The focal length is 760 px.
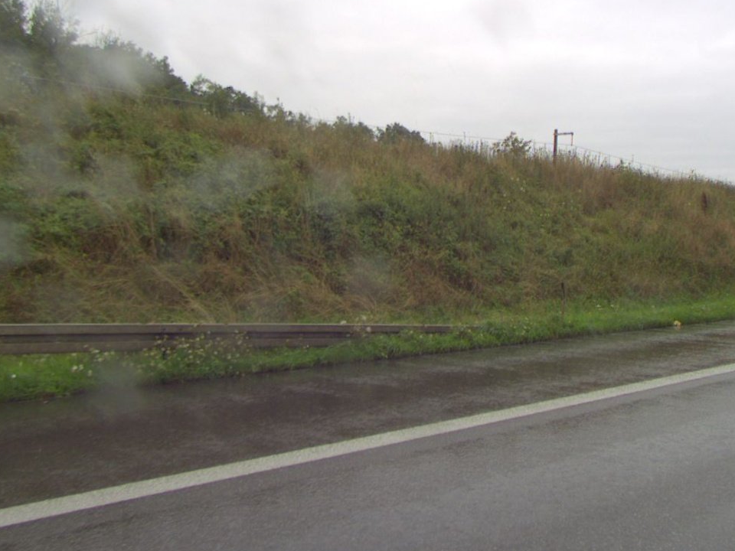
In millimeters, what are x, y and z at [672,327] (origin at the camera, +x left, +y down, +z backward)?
(-6509, 1078, -16295)

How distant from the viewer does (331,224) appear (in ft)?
53.9

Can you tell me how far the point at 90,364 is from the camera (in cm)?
859

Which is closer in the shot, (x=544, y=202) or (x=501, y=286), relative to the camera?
(x=501, y=286)

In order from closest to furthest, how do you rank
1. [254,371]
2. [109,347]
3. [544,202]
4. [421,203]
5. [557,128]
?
1. [109,347]
2. [254,371]
3. [421,203]
4. [544,202]
5. [557,128]

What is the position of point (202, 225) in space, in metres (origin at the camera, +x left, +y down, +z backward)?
(3.11, -0.91, -14.28)

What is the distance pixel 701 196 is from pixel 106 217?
2737 cm

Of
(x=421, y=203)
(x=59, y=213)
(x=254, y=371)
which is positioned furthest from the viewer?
(x=421, y=203)

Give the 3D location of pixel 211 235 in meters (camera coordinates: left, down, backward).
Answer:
(2.94, -0.74, -14.32)

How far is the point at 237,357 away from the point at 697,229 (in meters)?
23.3

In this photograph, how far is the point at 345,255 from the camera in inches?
645

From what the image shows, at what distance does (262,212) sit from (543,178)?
14049mm

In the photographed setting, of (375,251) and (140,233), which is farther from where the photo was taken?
(375,251)

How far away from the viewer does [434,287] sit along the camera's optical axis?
55.2 ft

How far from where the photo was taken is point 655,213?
28562 mm

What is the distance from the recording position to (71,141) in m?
15.3

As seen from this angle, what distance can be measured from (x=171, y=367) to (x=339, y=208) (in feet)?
29.5

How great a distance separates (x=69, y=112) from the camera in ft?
52.9

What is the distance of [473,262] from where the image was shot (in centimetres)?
1772

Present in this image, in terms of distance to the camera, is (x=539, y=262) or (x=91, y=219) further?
(x=539, y=262)

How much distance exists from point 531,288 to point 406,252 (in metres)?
3.64

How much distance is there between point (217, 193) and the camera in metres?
15.6

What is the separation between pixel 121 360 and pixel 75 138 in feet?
28.8
